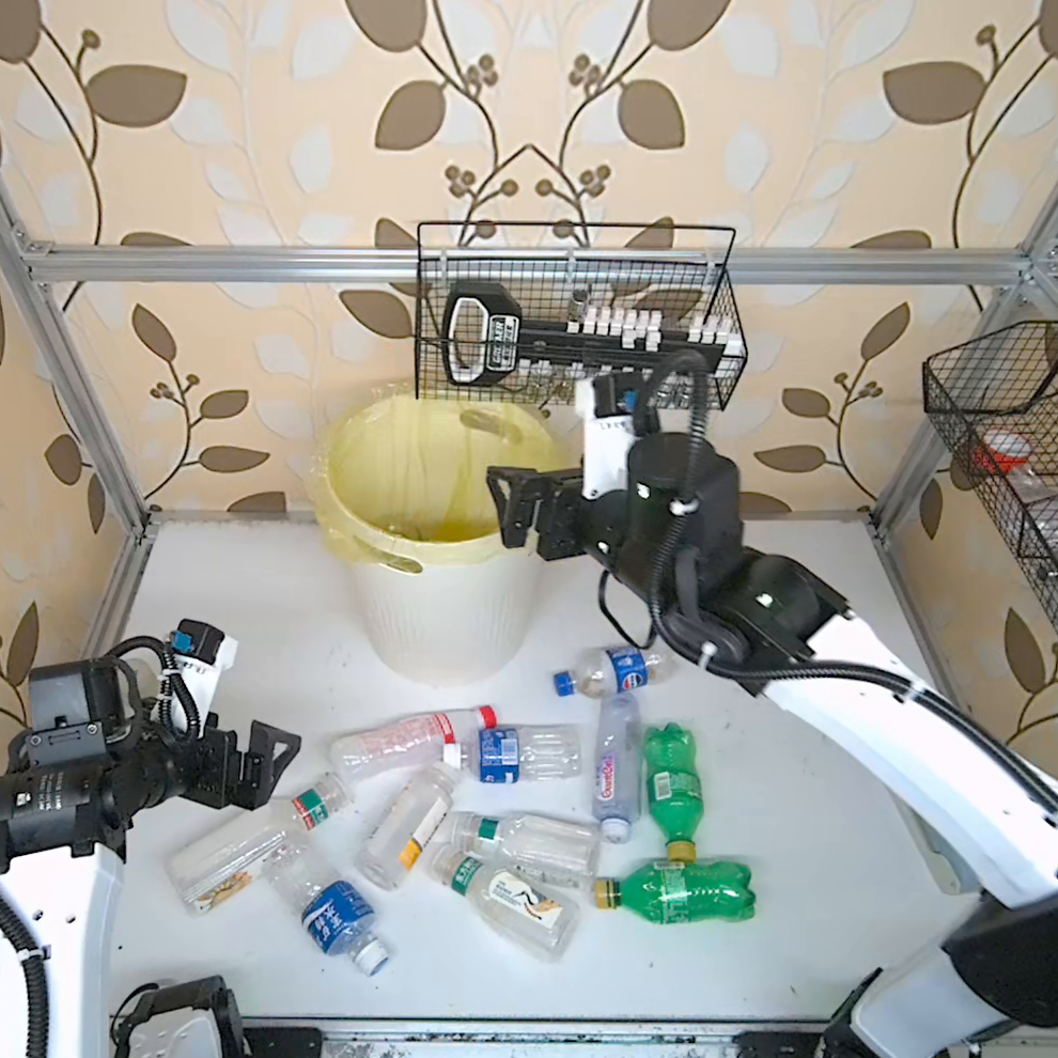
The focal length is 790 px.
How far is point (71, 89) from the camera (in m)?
0.808
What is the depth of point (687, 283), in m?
0.929
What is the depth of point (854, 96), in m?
0.804
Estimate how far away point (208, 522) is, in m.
1.219
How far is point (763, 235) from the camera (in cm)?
91.5
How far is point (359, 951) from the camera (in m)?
0.790
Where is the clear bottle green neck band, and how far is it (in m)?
(555, 853), 0.877 m
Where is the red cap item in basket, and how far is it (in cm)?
(1005, 450), 81.7 cm
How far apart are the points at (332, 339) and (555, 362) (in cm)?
32.3
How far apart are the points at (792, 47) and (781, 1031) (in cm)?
97.2
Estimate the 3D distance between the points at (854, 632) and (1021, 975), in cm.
21.0
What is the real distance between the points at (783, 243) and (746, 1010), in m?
0.848
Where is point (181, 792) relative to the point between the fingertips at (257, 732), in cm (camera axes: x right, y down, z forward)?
-3.1, 2.8, -11.2
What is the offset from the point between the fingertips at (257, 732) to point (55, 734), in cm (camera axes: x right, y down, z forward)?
-8.5, -3.3, -20.2
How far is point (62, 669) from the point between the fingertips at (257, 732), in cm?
22.9
